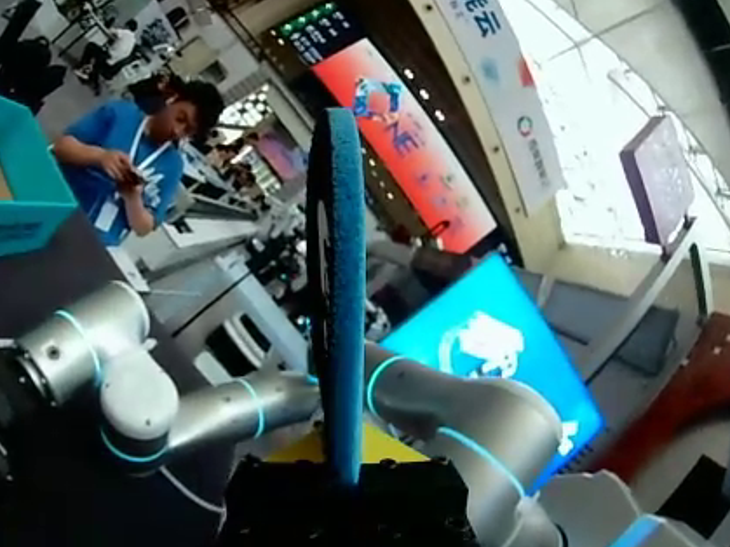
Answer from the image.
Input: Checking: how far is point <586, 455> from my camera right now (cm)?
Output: 187.7
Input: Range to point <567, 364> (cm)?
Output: 147.0
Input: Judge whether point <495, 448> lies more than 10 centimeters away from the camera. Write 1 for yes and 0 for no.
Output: 1
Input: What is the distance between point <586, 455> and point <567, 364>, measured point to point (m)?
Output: 1.014
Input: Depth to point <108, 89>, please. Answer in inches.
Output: 153.1
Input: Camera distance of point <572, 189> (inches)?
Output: 270.5
